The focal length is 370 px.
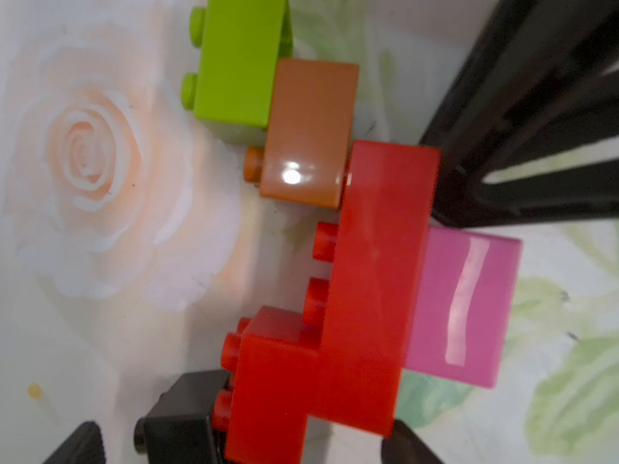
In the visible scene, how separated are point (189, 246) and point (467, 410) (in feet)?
0.34

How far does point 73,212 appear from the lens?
0.410 feet

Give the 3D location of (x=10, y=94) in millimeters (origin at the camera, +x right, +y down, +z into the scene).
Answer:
(-115, -50, 124)

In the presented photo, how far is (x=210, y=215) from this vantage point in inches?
4.89

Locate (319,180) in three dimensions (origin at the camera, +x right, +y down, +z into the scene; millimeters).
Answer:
(2, -12, 92)

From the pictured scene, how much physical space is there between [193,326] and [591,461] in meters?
0.13

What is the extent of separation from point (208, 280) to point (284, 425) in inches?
2.04

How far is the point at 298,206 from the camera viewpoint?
0.406 feet

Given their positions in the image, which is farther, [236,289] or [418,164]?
[236,289]

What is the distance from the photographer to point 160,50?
0.12 m

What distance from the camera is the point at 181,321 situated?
0.412ft

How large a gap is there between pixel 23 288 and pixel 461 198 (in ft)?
0.51

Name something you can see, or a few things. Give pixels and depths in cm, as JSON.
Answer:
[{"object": "orange-brown brick", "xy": [305, 136], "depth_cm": 9.2}, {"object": "square red brick", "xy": [272, 401], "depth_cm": 9.5}, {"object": "lego", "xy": [373, 288], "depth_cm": 9.3}, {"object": "pink brick", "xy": [461, 304], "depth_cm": 9.6}]

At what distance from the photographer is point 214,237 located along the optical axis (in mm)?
124

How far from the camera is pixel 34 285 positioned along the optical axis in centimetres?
12.6

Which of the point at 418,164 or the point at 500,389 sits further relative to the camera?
the point at 500,389

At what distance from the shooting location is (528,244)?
0.12m
